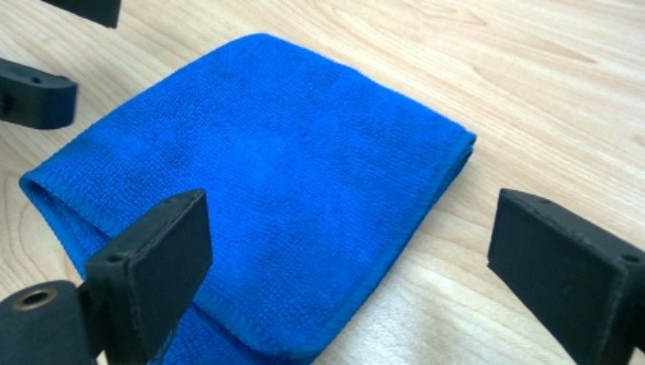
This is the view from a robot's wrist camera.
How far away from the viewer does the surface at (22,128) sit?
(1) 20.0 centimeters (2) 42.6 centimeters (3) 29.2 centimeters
1

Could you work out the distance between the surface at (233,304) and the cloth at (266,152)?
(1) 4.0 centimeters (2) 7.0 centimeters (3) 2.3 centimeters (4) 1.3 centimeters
2

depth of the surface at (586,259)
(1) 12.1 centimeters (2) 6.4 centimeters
2

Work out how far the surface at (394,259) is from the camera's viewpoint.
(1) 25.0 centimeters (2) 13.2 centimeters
2

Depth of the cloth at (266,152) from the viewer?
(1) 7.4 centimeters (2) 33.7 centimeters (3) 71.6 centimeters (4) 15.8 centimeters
4

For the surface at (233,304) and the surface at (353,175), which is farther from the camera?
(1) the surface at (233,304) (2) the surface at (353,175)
2

